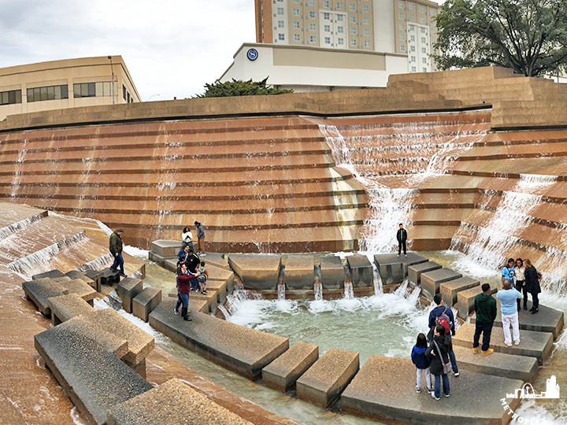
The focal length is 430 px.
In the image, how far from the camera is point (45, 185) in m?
20.5

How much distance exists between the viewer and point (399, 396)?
6652 millimetres

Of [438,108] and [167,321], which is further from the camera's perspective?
[438,108]

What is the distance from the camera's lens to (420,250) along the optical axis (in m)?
16.2

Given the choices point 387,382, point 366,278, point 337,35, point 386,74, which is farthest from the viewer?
point 337,35

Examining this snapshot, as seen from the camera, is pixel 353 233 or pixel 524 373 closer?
pixel 524 373

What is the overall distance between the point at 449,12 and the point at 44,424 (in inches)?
1369

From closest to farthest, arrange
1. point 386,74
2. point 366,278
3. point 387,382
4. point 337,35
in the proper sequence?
point 387,382 → point 366,278 → point 386,74 → point 337,35

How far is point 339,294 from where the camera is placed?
1344 centimetres

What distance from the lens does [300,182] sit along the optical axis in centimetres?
1786

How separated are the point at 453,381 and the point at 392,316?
490 cm

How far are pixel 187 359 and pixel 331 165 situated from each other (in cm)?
1201

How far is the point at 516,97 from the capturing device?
2269 cm

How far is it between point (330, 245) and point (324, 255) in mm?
531

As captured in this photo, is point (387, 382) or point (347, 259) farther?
point (347, 259)

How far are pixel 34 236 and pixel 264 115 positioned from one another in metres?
10.8

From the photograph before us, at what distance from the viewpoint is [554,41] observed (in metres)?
31.5

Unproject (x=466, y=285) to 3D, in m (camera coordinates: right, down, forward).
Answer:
(4.76, 1.89, 11.26)

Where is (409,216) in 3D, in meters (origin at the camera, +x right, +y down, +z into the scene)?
(4.96, 0.14, 17.09)

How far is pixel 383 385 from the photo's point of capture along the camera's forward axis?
697cm

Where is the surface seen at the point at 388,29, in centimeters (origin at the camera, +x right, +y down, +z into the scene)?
(1603, -2792, 6606)

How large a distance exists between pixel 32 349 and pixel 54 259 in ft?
22.5

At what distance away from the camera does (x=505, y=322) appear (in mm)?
7941
